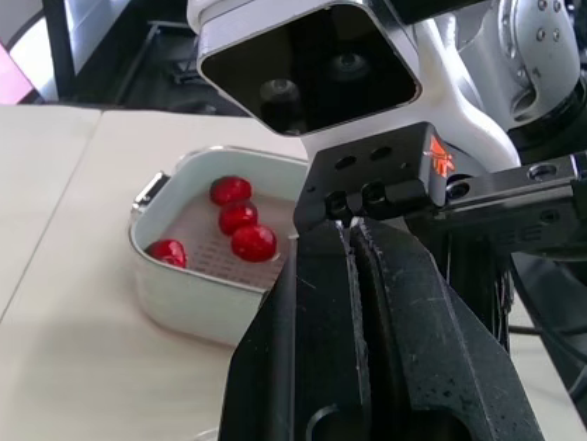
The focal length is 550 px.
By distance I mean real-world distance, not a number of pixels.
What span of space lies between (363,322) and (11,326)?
0.38 m

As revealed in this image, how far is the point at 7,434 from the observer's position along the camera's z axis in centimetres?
32.3

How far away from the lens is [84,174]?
0.52 meters

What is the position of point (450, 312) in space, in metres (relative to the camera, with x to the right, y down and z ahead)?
(0.019, 0.011, 0.068)

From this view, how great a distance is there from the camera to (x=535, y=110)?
238mm

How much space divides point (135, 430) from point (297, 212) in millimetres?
246

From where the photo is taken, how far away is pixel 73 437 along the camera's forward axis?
325mm

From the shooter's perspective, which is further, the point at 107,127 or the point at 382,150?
the point at 107,127

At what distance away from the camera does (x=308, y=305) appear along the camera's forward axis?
6.9 centimetres

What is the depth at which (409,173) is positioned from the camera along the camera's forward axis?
0.422 feet

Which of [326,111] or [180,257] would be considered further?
[180,257]

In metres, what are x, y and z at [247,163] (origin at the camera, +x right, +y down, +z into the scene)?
(-0.037, -0.047, 0.451)

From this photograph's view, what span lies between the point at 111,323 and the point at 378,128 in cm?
30.0

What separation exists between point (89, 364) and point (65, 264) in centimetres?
9.8

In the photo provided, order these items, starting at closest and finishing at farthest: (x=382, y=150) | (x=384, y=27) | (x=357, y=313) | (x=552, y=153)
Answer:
1. (x=357, y=313)
2. (x=384, y=27)
3. (x=382, y=150)
4. (x=552, y=153)

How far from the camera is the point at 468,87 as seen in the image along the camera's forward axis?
0.17 meters

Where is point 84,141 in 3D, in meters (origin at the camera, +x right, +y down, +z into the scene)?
(-0.215, -0.083, 0.569)

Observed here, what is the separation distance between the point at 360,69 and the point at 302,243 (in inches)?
2.14

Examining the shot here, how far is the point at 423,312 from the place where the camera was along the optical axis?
2.62 inches

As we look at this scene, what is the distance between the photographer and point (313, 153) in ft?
0.52

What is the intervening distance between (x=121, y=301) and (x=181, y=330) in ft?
0.20

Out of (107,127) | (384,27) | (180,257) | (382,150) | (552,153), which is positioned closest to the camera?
(384,27)

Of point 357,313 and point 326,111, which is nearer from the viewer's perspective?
point 357,313
